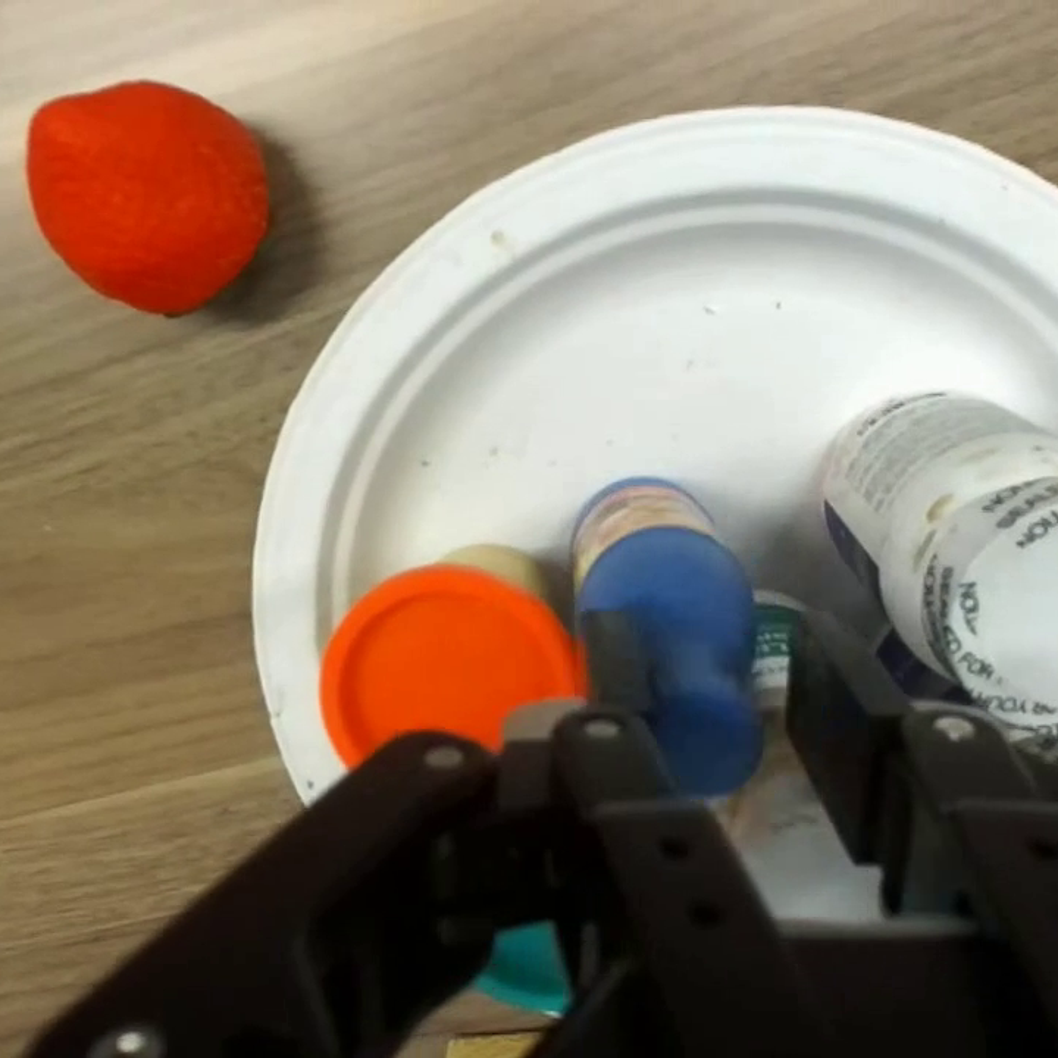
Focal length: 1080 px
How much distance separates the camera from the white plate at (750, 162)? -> About 8.3 inches.
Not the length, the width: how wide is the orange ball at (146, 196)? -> About 1.7 inches.
